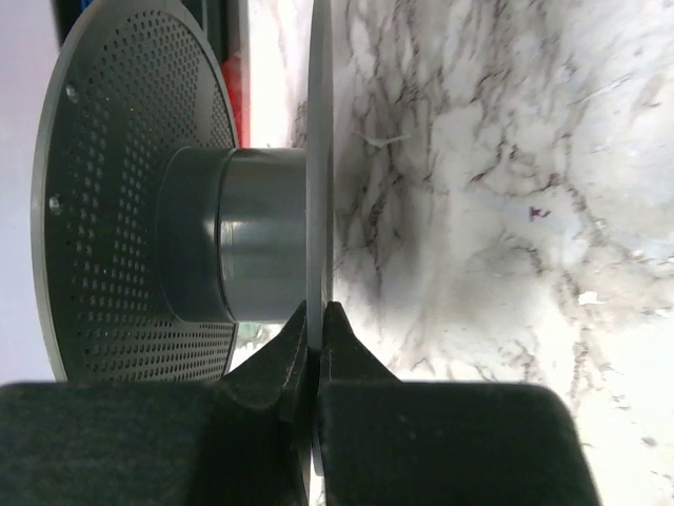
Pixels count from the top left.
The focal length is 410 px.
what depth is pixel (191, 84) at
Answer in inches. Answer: 6.9 inches
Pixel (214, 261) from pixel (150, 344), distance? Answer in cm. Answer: 3.8 centimetres
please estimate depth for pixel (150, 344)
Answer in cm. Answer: 14.7 centimetres
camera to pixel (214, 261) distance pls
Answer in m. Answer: 0.161 metres
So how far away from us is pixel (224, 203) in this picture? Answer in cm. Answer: 16.1 centimetres
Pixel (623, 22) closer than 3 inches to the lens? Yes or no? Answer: No
